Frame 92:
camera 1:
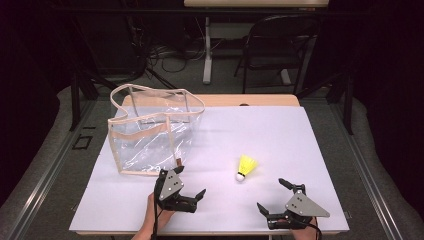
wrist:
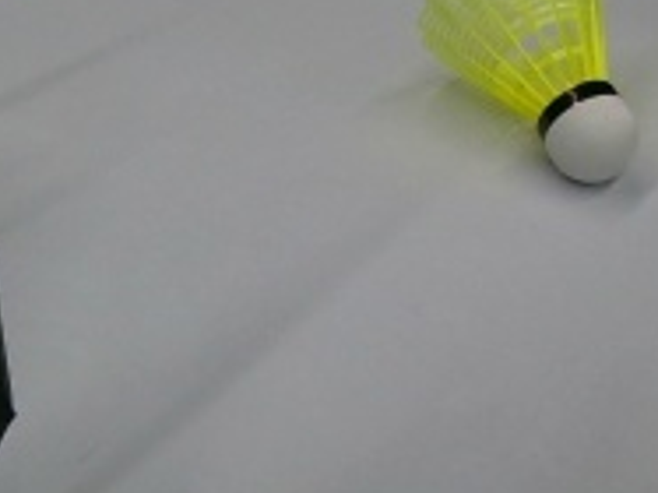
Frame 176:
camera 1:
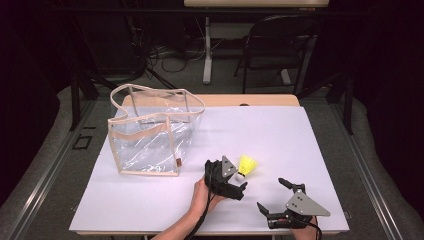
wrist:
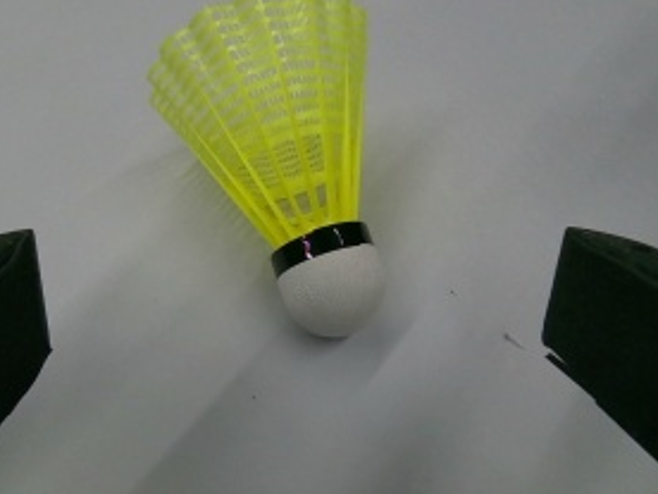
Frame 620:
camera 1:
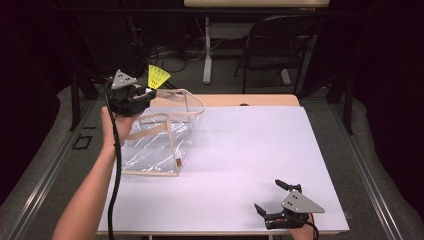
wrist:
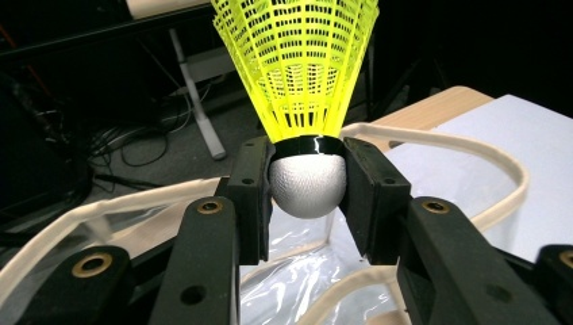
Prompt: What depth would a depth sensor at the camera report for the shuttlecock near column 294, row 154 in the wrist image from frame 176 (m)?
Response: About 0.126 m.

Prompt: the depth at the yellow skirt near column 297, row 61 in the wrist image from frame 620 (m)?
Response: The yellow skirt near column 297, row 61 in the wrist image from frame 620 sits about 0.085 m away.

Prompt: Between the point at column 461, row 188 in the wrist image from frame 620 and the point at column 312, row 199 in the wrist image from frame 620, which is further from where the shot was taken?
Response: The point at column 461, row 188 in the wrist image from frame 620 is further away.

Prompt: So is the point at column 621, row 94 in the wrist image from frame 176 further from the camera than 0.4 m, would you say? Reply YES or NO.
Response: NO

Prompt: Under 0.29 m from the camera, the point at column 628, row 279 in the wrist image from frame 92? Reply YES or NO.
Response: YES

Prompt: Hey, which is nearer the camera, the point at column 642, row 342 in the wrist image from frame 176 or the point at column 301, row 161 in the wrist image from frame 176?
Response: The point at column 642, row 342 in the wrist image from frame 176 is in front.

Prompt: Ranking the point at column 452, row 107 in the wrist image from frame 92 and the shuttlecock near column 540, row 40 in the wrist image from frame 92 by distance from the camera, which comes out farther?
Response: The point at column 452, row 107 in the wrist image from frame 92 sits farther back.

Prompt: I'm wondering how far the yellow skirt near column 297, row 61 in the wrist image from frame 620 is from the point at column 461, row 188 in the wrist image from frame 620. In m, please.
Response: It's about 0.413 m.

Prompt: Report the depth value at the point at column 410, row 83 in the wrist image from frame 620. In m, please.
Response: I'd estimate 1.477 m.

